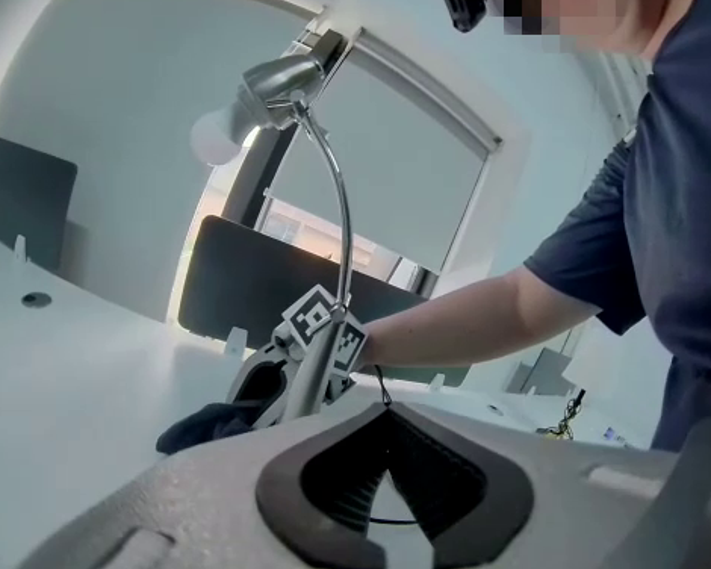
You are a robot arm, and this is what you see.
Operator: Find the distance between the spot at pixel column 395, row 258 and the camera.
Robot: 1146 millimeters
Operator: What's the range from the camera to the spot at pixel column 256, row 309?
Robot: 464 millimeters
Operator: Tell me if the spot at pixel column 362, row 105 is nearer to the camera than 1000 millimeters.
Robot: yes
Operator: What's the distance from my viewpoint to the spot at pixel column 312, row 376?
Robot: 185 millimeters
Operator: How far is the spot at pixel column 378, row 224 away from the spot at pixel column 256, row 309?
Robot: 496 millimeters
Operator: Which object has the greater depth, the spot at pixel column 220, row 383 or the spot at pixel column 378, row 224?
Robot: the spot at pixel column 378, row 224
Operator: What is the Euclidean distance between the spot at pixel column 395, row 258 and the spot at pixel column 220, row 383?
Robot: 949 millimeters
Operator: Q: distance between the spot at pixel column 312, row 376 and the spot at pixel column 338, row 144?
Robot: 728 millimeters
